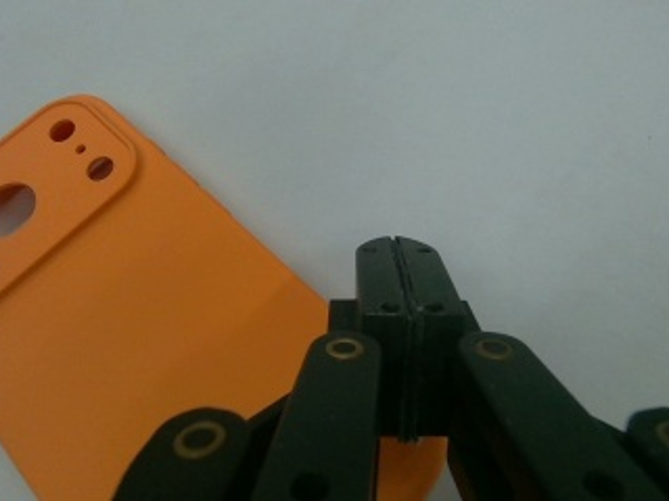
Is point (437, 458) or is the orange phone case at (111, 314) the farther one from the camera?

Out of point (437, 458) and the orange phone case at (111, 314), the one further from the camera is the orange phone case at (111, 314).

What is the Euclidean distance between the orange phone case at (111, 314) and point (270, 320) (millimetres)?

Point (270, 320) lies at a distance from the orange phone case at (111, 314) of about 42 mm.

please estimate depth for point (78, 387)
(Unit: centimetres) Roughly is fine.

Point (78, 387) sits 11 cm from the camera.

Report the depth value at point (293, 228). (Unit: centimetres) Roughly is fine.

Point (293, 228) sits 13 cm from the camera.

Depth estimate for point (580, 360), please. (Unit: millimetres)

The distance from the camera to point (580, 360) is 108 mm.

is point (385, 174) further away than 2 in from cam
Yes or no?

Yes.

